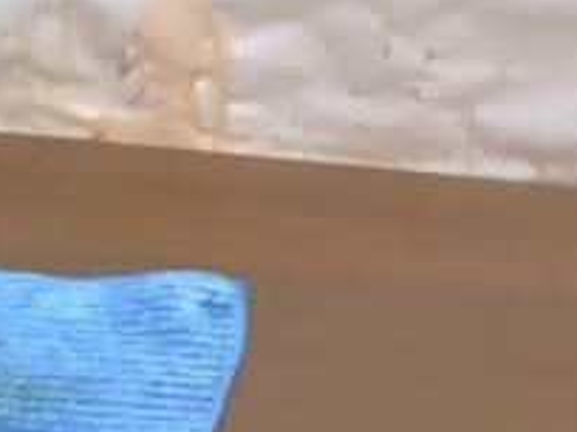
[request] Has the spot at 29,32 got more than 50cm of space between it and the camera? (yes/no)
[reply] Yes.
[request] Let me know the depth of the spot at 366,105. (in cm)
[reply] 61.1cm.
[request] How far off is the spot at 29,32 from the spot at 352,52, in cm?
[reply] 20.8cm.
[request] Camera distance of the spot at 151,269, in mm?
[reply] 485mm.
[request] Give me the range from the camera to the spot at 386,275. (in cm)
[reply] 49.2cm.
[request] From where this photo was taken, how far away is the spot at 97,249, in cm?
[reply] 50.0cm.
